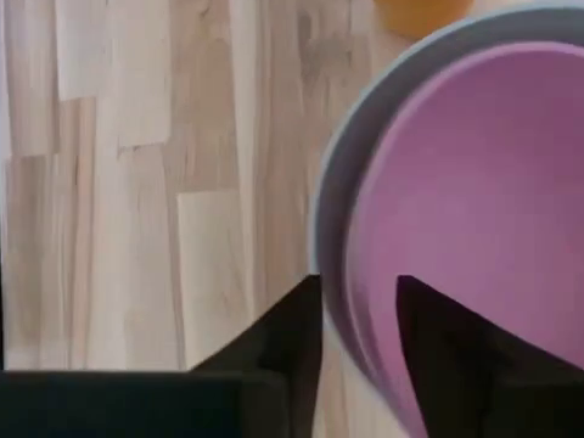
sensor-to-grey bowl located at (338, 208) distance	14.5 cm
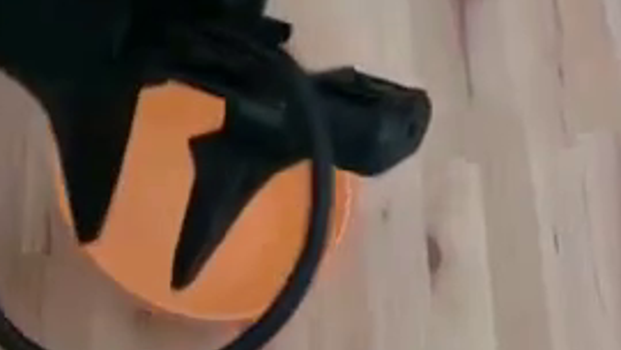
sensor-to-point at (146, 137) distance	44.9 cm
